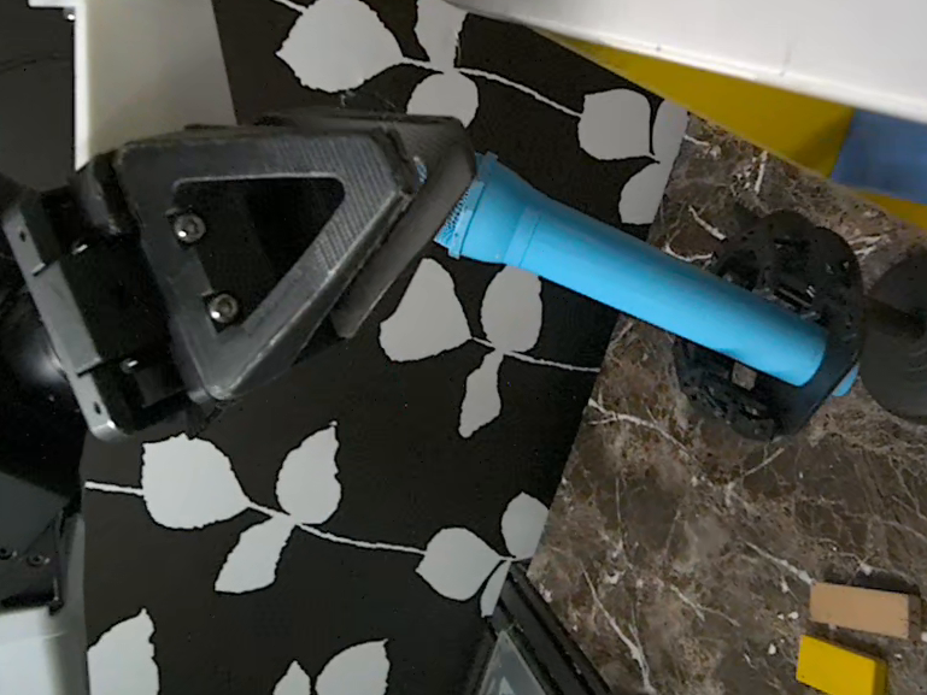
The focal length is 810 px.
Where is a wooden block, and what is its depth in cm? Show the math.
Location: (839, 671)
Endpoints: (798, 659), (885, 688)
Apparent size = √((885 − 798)² + (688 − 659)²) = 92 px
True size ≈ 5.7 cm
Distance from the camera = focal length × true size / apparent size = 810 × 5.7 / 92 = 50.2 cm
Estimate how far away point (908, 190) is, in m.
0.434
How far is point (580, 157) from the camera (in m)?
0.827
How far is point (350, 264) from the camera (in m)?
0.183
